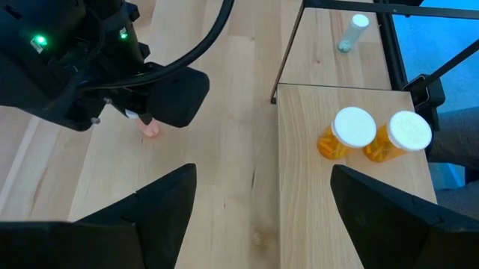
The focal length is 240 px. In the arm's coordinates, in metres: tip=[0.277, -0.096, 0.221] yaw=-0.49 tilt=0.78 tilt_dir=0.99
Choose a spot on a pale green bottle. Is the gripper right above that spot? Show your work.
Pale green bottle: pixel (352, 33)
Going straight down, the gripper lands at: (235, 223)
Error right in the picture: about 0.184 m
Error up in the picture: about 0.286 m
Picture right, in the arm's axes = (cos(yaw), sin(yaw)) = (cos(-0.49), sin(-0.49)) = (0.882, -0.471)
Picture up, in the arm's axes = (-sin(yaw), cos(yaw)) = (0.471, 0.882)
Move = error right * picture right + error up * picture up = 0.184 * (0.882, -0.471) + 0.286 * (0.471, 0.882) = (0.297, 0.166) m
Goal = tip + move = (0.277, -0.096) + (0.297, 0.166) = (0.574, 0.070) m
Distance to move = sqrt(0.297^2 + 0.166^2) = 0.340 m
Lined up (within 0.02 m)? 0.340 >= 0.02, so no
